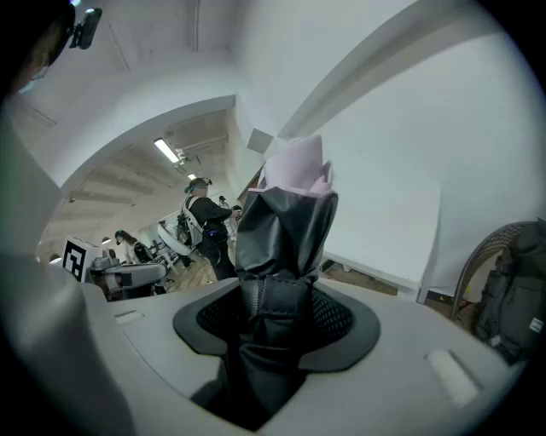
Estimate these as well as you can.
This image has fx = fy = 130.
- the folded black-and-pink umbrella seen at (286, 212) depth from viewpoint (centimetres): 8.2
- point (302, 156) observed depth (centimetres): 9.4
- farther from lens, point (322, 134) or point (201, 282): point (201, 282)
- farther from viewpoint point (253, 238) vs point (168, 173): point (168, 173)
